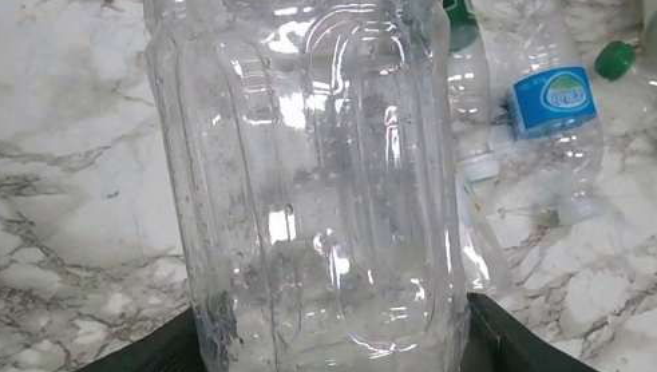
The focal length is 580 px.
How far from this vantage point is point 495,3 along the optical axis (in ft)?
1.682

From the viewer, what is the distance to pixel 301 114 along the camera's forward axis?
0.113 metres

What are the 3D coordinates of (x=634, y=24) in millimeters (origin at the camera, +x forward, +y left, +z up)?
(549, -296, 156)

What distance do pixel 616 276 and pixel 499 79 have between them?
198 millimetres

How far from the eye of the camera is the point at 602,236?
0.486 metres

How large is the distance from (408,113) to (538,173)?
0.401 m

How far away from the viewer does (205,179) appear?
0.374 feet

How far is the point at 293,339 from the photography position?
11.0 centimetres

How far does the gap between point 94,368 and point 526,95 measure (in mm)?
413

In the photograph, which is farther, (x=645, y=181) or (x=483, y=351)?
(x=645, y=181)

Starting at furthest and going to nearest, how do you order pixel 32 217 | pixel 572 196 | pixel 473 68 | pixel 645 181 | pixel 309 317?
pixel 645 181
pixel 572 196
pixel 473 68
pixel 32 217
pixel 309 317

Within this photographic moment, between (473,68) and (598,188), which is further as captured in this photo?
(598,188)

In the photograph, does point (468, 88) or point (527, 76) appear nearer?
point (468, 88)

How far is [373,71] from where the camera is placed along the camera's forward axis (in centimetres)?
11.6

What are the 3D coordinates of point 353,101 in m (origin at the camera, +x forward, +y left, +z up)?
(0.114, -0.005, 0.016)

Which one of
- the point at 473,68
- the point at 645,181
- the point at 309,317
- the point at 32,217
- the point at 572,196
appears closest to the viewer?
the point at 309,317

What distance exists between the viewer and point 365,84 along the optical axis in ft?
0.378

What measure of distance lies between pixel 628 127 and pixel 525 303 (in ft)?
0.657

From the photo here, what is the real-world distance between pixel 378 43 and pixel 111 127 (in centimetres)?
33.4

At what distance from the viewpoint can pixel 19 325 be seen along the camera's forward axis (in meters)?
0.369

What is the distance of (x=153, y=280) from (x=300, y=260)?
30.8cm

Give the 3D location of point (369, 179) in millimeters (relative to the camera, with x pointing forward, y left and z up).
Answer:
(114, -8, 1)

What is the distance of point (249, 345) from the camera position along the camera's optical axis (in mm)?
111
